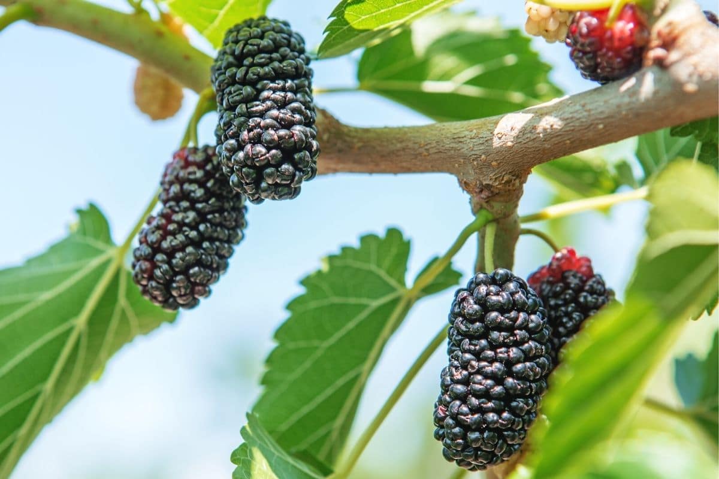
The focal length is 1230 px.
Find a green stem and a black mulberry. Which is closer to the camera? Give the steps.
Green stem: pixel (583, 205), depth ≈ 18.4 cm
Black mulberry: pixel (492, 370), depth ≈ 15.1 cm
Depths: 15.1 < 18.4
Closer: black mulberry
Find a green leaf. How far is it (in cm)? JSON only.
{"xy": [456, 68], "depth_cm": 23.5}
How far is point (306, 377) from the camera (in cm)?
20.3
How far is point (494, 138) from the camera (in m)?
0.160
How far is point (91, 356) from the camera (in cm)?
20.6
